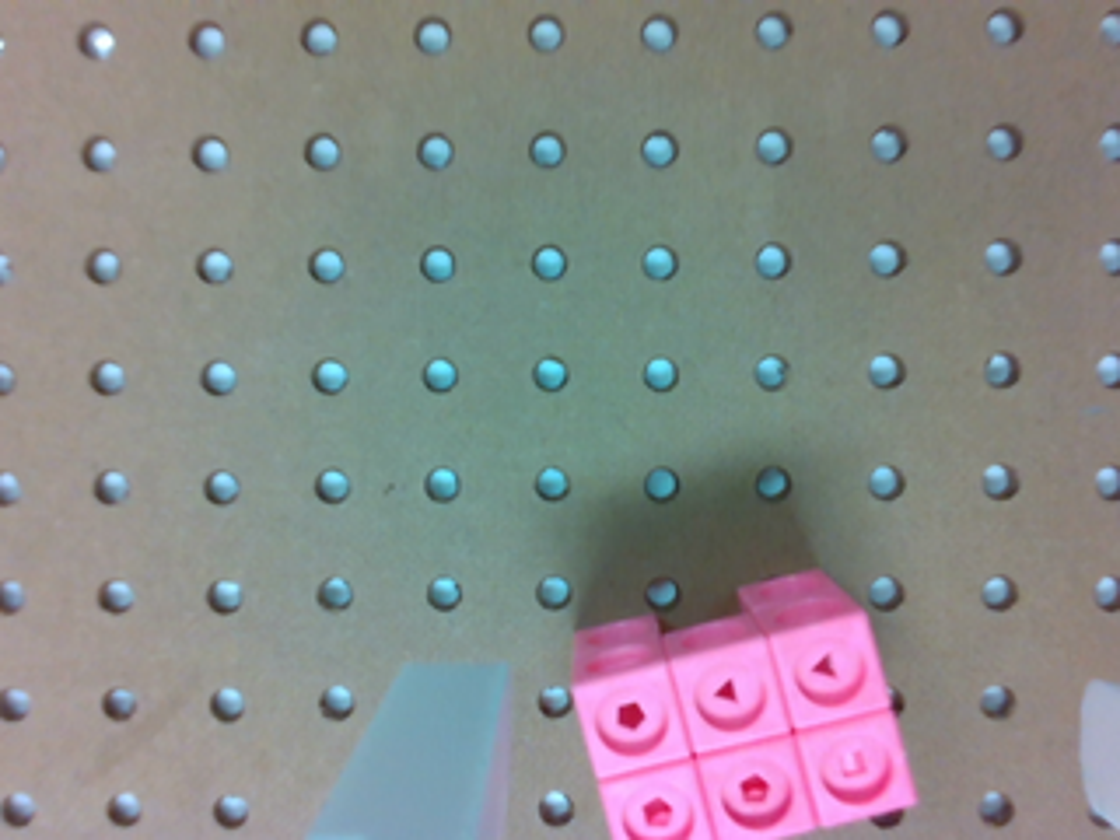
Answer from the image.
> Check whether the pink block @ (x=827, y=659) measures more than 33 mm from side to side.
no
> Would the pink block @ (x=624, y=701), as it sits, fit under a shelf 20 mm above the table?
no
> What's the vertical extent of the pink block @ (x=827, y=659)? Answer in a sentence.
In this pose, the height of the pink block @ (x=827, y=659) is 40 mm.
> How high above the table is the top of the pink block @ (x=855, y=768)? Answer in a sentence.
The top of the pink block @ (x=855, y=768) is 40 mm above the table.
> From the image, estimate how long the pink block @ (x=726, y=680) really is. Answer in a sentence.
Physically, the pink block @ (x=726, y=680) is about 26 mm in length.
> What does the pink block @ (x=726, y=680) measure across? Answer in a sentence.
For the pink block @ (x=726, y=680), the width is 18 mm.
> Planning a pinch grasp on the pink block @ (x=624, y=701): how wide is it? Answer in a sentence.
The real-world width of the pink block @ (x=624, y=701) is close to 19 mm.
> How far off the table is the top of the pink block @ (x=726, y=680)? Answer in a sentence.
Measured up from the table, the highest point of the pink block @ (x=726, y=680) is at 40 mm.
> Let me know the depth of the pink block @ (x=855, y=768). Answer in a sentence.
Relative to the camera, the pink block @ (x=855, y=768) sits at a depth of 210 mm.
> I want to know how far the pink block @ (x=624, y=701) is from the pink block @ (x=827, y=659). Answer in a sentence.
The Euclidean distance from the pink block @ (x=624, y=701) to the pink block @ (x=827, y=659) measures 40 mm.
